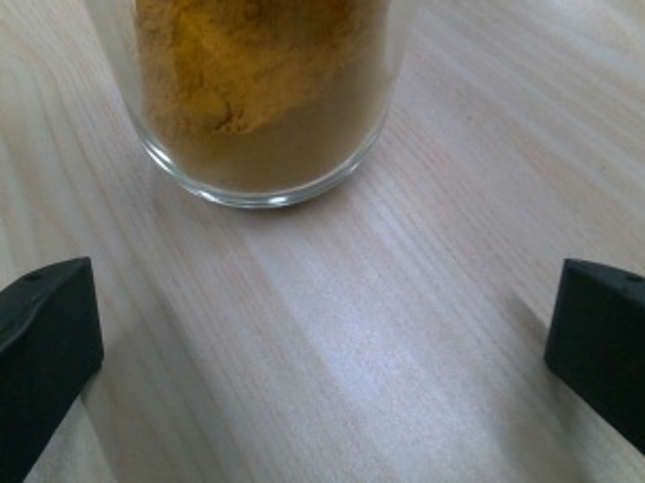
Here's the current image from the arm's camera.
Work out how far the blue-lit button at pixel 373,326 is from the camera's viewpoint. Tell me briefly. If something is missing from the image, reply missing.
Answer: missing
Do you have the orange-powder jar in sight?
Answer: Yes.
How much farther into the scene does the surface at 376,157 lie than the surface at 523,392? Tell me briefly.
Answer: Around 33 millimetres, I think.
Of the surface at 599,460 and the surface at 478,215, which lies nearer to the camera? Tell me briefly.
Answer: The surface at 599,460, it seems.
